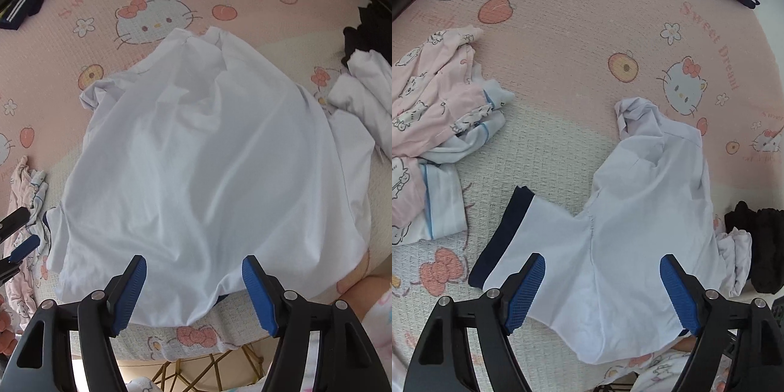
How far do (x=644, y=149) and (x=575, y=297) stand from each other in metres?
0.213

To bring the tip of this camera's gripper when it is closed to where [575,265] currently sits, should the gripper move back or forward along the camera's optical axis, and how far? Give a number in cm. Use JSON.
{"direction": "forward", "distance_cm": 4.1}

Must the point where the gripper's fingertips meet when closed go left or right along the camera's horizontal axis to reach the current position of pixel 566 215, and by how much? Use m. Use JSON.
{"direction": "left", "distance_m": 0.030}

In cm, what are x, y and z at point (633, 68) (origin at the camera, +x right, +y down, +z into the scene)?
(8.5, -25.7, 30.0)

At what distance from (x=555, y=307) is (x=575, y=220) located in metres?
0.091

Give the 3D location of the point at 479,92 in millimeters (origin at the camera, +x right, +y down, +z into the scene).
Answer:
(-110, -103, 140)

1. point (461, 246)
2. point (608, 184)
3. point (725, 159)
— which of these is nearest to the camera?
point (461, 246)

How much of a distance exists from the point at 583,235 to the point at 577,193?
0.056m

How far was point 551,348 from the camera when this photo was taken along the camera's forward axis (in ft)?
0.500

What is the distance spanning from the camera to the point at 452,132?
0.416 ft

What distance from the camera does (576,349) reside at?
0.150 metres

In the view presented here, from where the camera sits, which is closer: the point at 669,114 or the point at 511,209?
the point at 511,209

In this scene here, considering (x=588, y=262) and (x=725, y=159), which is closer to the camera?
(x=588, y=262)

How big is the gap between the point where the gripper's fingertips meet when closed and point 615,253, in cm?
7.5

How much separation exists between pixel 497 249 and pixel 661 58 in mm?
456

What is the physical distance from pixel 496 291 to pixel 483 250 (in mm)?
86

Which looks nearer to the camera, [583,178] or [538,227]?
[538,227]

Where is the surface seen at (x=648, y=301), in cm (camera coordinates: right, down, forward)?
(7.6, 13.8, 20.3)

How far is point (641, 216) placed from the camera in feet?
0.752

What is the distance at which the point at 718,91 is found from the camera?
1.266ft

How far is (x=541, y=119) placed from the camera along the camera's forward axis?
211 millimetres

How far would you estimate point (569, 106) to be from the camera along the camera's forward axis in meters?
0.239

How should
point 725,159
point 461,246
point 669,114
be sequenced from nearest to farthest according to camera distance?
point 461,246 → point 669,114 → point 725,159

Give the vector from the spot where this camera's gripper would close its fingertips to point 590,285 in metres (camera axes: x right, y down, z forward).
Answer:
(-0.008, 0.049, 0.041)

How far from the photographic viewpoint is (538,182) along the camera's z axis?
7.57 inches

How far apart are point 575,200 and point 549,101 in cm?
13.7

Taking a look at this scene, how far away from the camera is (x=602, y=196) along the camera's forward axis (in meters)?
0.203
